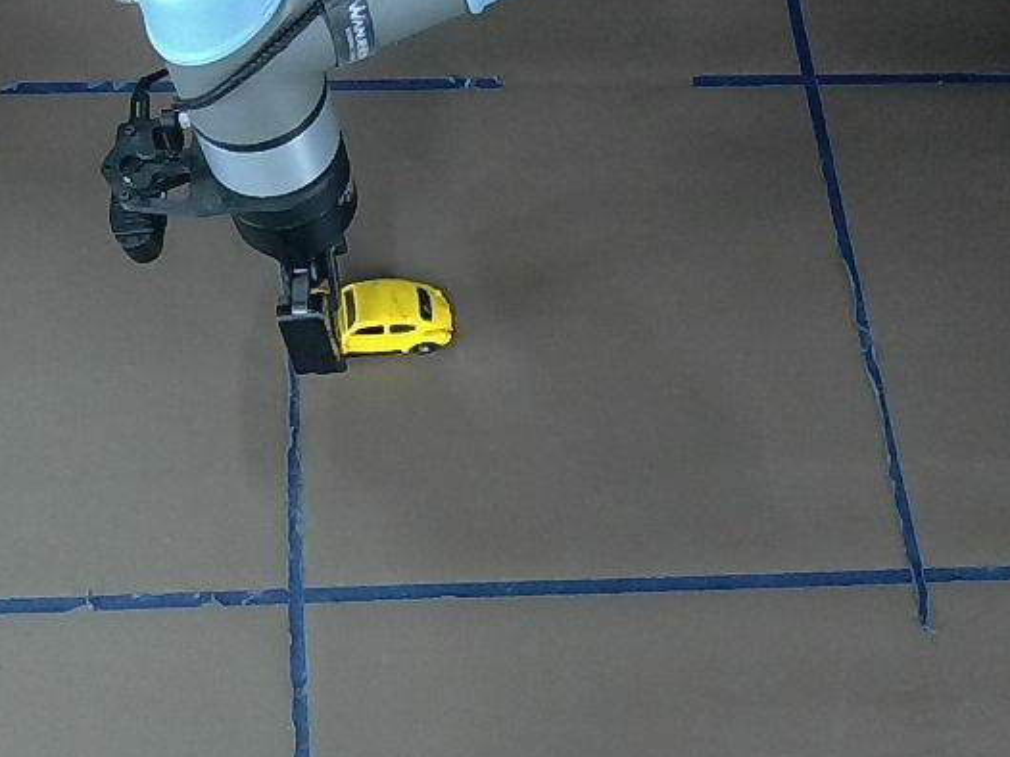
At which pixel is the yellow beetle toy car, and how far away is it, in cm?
(373, 316), 87.3 cm
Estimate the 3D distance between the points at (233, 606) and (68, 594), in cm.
10.3
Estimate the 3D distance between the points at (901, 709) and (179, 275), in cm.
55.2
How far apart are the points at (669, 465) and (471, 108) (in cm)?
31.3
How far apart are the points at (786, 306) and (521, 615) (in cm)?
30.1
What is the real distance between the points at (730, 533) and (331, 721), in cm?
28.5
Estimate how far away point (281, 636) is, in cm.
82.1
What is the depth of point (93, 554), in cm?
83.8
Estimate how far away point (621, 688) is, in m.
0.82
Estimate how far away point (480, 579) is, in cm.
84.3
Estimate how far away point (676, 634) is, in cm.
83.5
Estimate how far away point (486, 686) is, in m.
0.82
